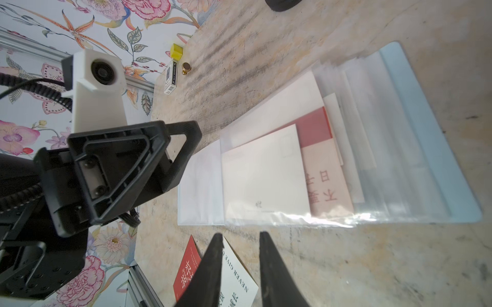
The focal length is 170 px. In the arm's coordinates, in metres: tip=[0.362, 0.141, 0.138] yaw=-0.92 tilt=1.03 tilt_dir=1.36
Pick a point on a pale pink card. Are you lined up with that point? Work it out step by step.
Pale pink card: at (327, 186)
Going straight down, the gripper lands at: (317, 225)
Gap right in the image ≈ 0.014 m
Gap up in the image ≈ 0.032 m
Image right, in the arm's axes = (cos(yaw), sin(yaw)) = (cos(-0.92), sin(-0.92)) = (0.606, -0.796)
Image up, in the arm's axes = (-sin(yaw), cos(yaw)) = (0.796, 0.606)
Move = gap right * image right + gap up * image up = 0.014 * (0.606, -0.796) + 0.032 * (0.796, 0.606) = (0.034, 0.008) m
Goal = tip + move = (0.362, 0.141) + (0.034, 0.008) = (0.396, 0.149) m
Length of the move = sqrt(0.034^2 + 0.008^2) = 0.035 m
Lined up (within 0.02 m)? 0.035 >= 0.02, so no
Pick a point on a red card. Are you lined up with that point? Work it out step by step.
Red card: at (316, 127)
Going straight down, the gripper lands at: (317, 225)
Gap right in the image ≈ 0.011 m
Gap up in the image ≈ 0.085 m
Image right, in the arm's axes = (cos(yaw), sin(yaw)) = (cos(-0.92), sin(-0.92)) = (0.606, -0.796)
Image up, in the arm's axes = (-sin(yaw), cos(yaw)) = (0.796, 0.606)
Move = gap right * image right + gap up * image up = 0.011 * (0.606, -0.796) + 0.085 * (0.796, 0.606) = (0.074, 0.043) m
Goal = tip + move = (0.362, 0.141) + (0.074, 0.043) = (0.436, 0.184) m
Length of the move = sqrt(0.074^2 + 0.043^2) = 0.086 m
Lined up (within 0.02 m)? 0.086 >= 0.02, so no
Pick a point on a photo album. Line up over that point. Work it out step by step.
Photo album: at (426, 132)
Going straight down, the gripper lands at: (317, 225)
Gap right in the image ≈ 0.082 m
Gap up in the image ≈ 0.071 m
Image right, in the arm's axes = (cos(yaw), sin(yaw)) = (cos(-0.92), sin(-0.92)) = (0.606, -0.796)
Image up, in the arm's axes = (-sin(yaw), cos(yaw)) = (0.796, 0.606)
Move = gap right * image right + gap up * image up = 0.082 * (0.606, -0.796) + 0.071 * (0.796, 0.606) = (0.106, -0.022) m
Goal = tip + move = (0.362, 0.141) + (0.106, -0.022) = (0.468, 0.119) m
Length of the move = sqrt(0.106^2 + (-0.022)^2) = 0.108 m
Already lined up (within 0.02 m)? 0.108 >= 0.02, so no
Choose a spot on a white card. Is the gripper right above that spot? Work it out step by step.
White card: at (263, 172)
Going straight down, the gripper lands at: (317, 225)
Gap right in the image ≈ -0.061 m
Gap up in the image ≈ 0.049 m
Image right, in the arm's axes = (cos(yaw), sin(yaw)) = (cos(-0.92), sin(-0.92)) = (0.606, -0.796)
Image up, in the arm's axes = (-sin(yaw), cos(yaw)) = (0.796, 0.606)
Move = gap right * image right + gap up * image up = -0.061 * (0.606, -0.796) + 0.049 * (0.796, 0.606) = (0.002, 0.078) m
Goal = tip + move = (0.362, 0.141) + (0.002, 0.078) = (0.364, 0.219) m
Length of the move = sqrt(0.002^2 + 0.078^2) = 0.078 m
Lined up (within 0.02 m)? 0.078 >= 0.02, so no
